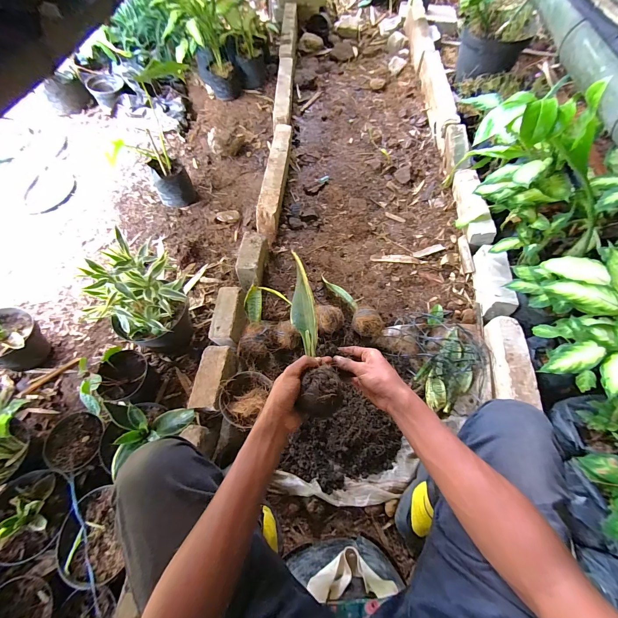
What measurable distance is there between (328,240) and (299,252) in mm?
164

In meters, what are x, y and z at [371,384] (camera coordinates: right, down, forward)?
(0.097, 0.117, 0.467)

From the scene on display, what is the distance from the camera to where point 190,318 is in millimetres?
1063

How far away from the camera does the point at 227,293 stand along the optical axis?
3.223 feet

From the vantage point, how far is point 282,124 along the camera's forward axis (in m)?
1.451

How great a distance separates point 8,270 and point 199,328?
0.875 m

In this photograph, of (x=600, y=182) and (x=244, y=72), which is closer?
(x=600, y=182)

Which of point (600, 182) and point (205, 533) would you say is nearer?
point (205, 533)

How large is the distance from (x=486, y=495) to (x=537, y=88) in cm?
222.9

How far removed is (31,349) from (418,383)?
1.268m

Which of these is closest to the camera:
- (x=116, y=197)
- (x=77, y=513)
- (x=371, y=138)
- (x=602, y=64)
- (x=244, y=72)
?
(x=602, y=64)

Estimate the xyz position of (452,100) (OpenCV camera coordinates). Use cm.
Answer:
(76.1, -110.7, 159.0)

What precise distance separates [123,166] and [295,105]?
103.9cm

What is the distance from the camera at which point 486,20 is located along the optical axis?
1.764 meters

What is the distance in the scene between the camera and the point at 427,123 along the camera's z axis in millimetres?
1691

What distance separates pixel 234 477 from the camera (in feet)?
1.224

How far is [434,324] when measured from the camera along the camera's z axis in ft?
3.355

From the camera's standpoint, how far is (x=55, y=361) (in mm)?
1039

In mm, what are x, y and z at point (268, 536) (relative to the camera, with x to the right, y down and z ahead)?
(-90, 499, 657)

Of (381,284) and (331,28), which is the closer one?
(381,284)

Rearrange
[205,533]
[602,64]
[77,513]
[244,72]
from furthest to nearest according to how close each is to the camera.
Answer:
[244,72]
[77,513]
[602,64]
[205,533]

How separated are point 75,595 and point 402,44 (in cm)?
303.0

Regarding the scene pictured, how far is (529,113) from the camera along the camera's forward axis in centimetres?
55.5
